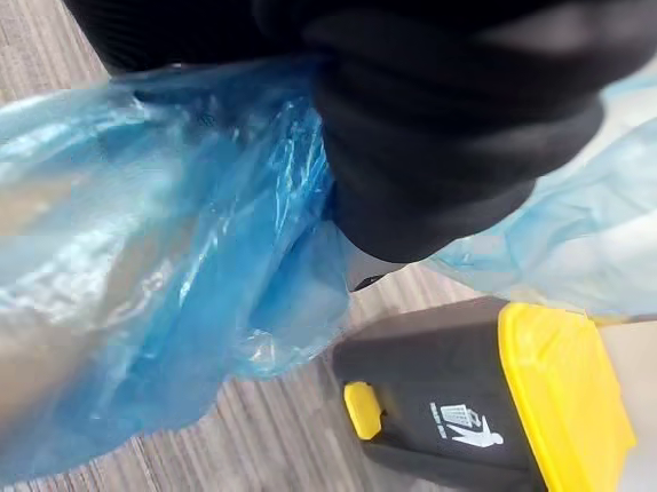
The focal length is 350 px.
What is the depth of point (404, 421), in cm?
62.9
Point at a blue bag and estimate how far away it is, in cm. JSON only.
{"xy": [97, 263], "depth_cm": 7.7}
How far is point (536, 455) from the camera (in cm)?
43.8
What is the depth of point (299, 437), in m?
0.693
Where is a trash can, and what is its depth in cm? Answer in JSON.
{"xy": [485, 401], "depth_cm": 48.0}
